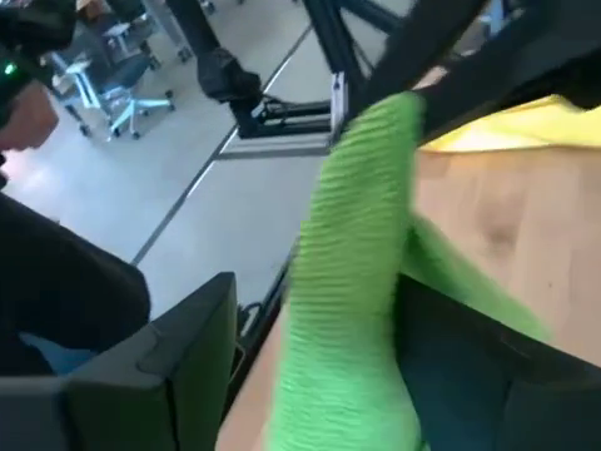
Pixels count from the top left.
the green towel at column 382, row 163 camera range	9 cm
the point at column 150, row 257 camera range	229 cm
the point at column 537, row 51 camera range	9 cm
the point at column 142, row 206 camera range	269 cm
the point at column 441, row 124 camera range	9 cm
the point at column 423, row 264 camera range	11 cm
